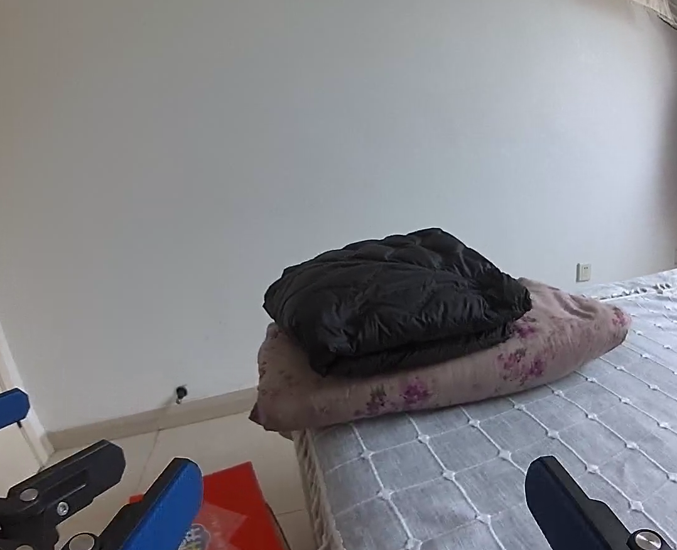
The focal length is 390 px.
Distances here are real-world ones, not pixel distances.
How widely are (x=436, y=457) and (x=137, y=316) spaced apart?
1.185m

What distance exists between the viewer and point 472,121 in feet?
4.202

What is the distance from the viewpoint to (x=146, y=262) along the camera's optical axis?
1191 mm

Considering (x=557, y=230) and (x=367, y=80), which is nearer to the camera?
(x=367, y=80)

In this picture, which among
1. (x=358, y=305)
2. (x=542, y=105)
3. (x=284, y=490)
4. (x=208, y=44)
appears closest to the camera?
(x=358, y=305)

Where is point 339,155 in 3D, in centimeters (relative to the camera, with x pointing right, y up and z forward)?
(-0.1, 40.2, 123.4)

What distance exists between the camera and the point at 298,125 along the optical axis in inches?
46.91

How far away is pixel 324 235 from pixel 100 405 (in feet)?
3.615

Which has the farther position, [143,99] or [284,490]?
[143,99]

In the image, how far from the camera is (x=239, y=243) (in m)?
1.239

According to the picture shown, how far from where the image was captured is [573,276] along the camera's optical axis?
4.882 ft

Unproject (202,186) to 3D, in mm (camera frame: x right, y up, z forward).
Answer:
(-444, 302, 1179)

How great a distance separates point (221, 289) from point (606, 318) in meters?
1.127

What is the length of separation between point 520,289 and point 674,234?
2.064 metres

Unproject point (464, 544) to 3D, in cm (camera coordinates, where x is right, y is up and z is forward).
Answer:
(10.6, -22.5, 25.0)

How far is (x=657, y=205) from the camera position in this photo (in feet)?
4.931

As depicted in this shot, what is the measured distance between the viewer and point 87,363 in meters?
1.208

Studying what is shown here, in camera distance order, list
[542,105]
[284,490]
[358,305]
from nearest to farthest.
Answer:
[358,305]
[284,490]
[542,105]

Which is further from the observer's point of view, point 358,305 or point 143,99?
point 143,99

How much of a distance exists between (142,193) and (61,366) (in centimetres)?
74.7

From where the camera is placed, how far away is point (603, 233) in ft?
4.835

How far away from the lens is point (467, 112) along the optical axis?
4.165 feet

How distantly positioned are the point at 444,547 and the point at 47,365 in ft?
5.158
